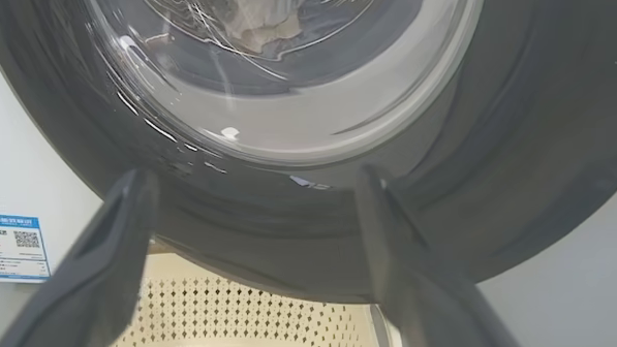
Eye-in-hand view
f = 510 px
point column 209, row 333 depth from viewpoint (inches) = 23.3
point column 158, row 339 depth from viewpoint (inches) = 22.6
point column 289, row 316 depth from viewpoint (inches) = 23.4
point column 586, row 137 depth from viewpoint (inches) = 9.8
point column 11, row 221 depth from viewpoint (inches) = 20.5
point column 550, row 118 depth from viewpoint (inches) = 10.0
